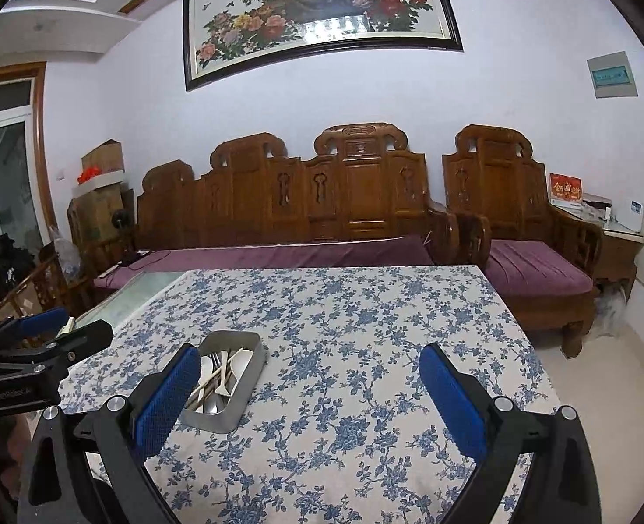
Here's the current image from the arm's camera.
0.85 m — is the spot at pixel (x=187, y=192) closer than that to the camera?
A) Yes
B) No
B
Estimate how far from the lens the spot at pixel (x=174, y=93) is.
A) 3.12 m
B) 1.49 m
B
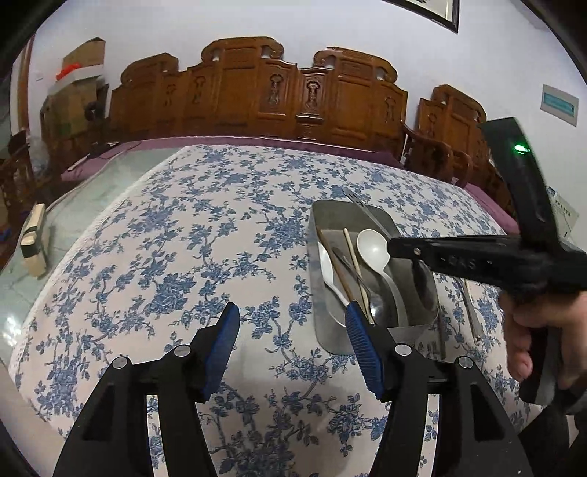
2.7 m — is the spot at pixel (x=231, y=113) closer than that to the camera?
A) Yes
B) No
A
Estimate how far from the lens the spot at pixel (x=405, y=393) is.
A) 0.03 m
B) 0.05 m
B
